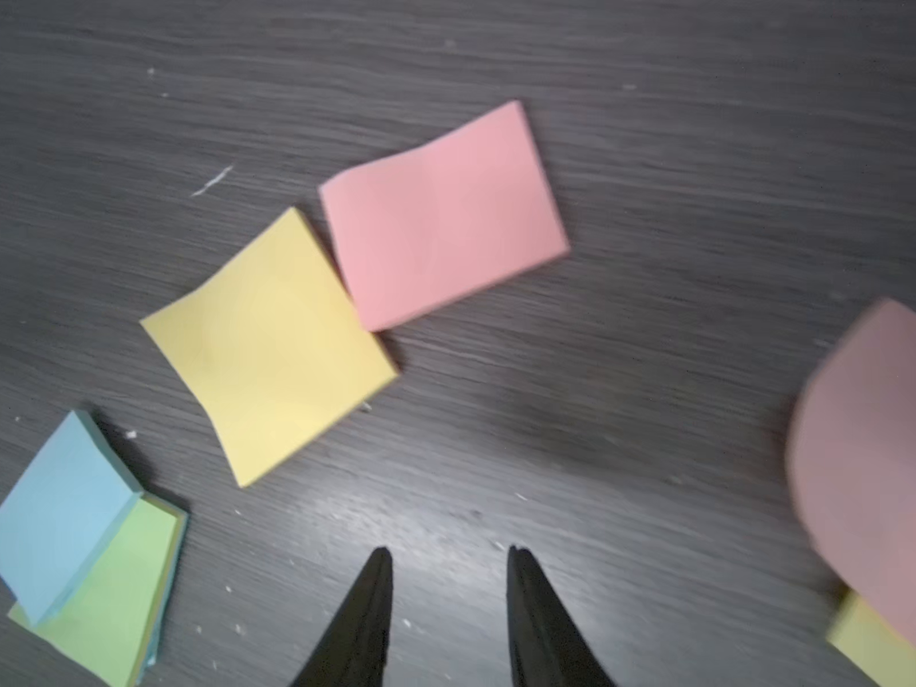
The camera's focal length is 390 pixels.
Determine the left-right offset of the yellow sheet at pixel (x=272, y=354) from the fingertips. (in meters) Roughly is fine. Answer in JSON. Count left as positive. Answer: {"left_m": 0.07}
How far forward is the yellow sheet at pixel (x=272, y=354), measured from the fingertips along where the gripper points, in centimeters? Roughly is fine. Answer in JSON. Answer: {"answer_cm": 7}
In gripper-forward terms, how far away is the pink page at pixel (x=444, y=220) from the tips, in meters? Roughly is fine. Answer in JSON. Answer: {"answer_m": 0.07}
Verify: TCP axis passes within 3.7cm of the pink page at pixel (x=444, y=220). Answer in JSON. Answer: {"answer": false}
